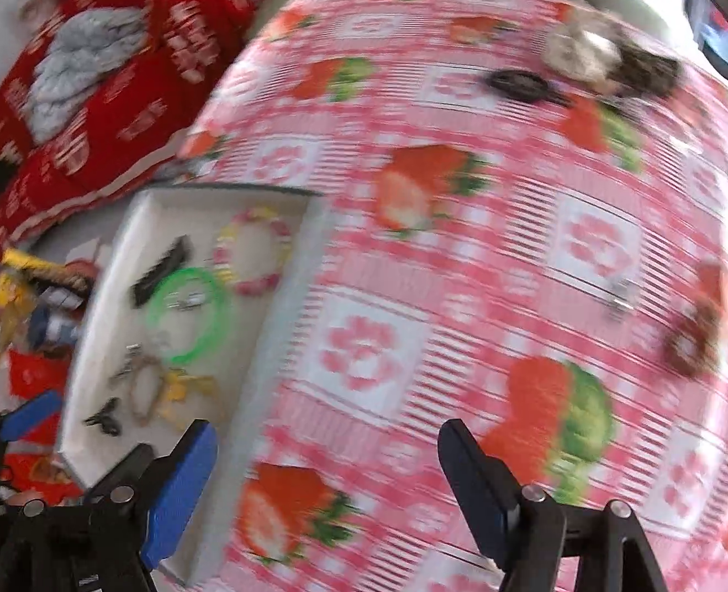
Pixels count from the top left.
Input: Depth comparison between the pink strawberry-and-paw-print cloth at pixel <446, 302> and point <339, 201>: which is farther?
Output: point <339, 201>
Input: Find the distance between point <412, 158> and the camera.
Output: 24.1 centimetres
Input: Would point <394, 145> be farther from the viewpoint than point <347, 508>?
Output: yes
